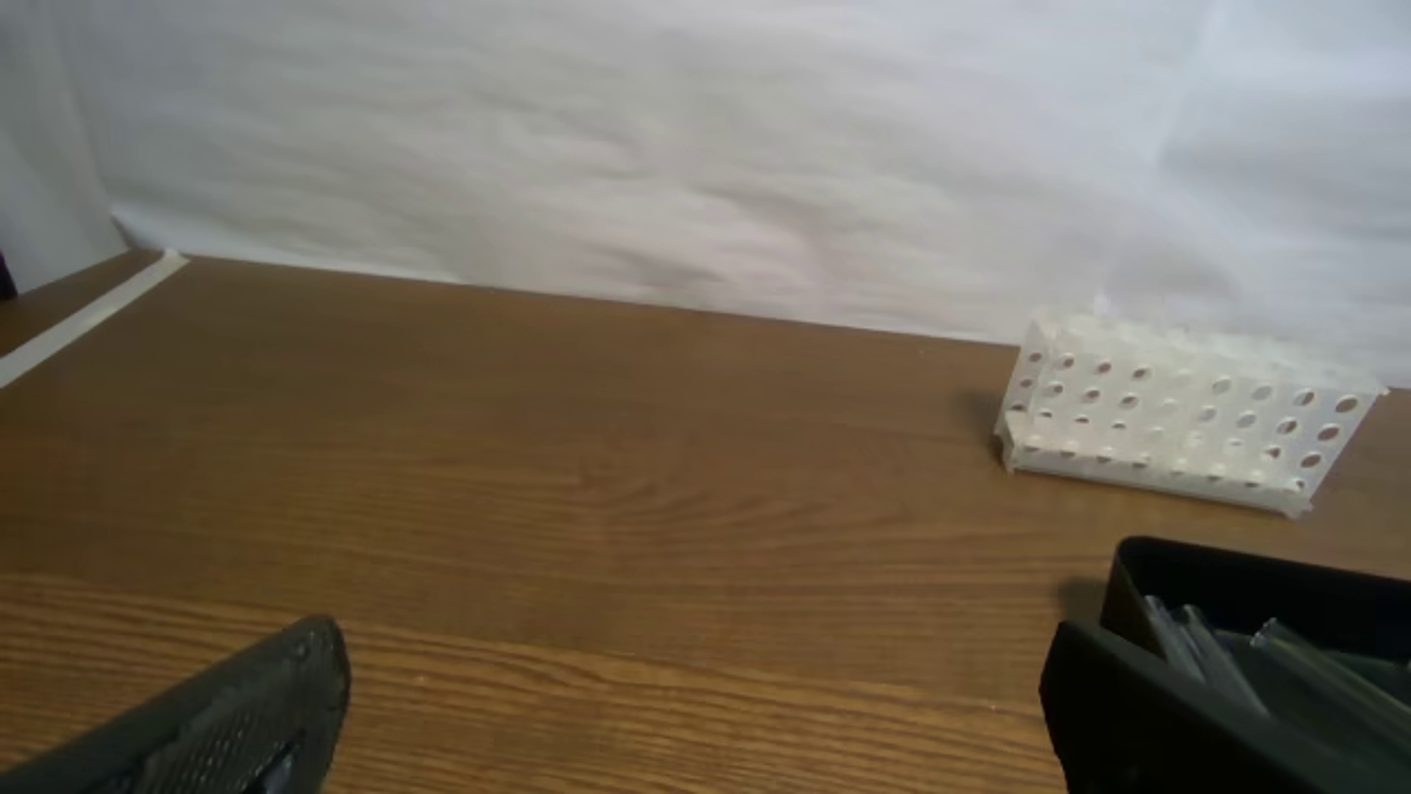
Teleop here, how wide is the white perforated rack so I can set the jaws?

I'd put it at 4.0 inches.

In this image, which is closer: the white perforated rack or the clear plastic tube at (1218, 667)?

It looks like the clear plastic tube is nearer.

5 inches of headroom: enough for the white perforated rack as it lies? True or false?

true

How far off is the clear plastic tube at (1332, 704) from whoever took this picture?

Roughly 12.2 inches.

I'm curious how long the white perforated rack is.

Somewhere around 7.7 inches.

